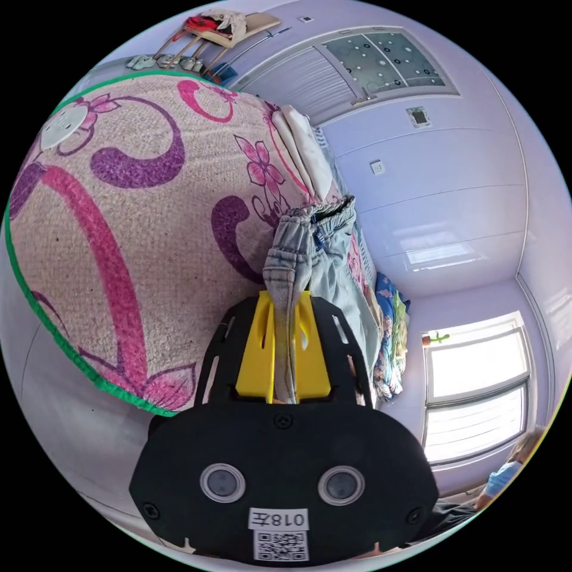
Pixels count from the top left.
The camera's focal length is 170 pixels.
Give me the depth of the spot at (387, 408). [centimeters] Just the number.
124

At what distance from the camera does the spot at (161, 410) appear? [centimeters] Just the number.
11

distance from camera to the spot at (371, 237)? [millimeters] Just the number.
1601

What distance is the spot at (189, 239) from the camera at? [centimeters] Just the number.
14

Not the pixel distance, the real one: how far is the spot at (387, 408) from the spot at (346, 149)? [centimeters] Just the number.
244

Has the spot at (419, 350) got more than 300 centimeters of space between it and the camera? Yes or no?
no

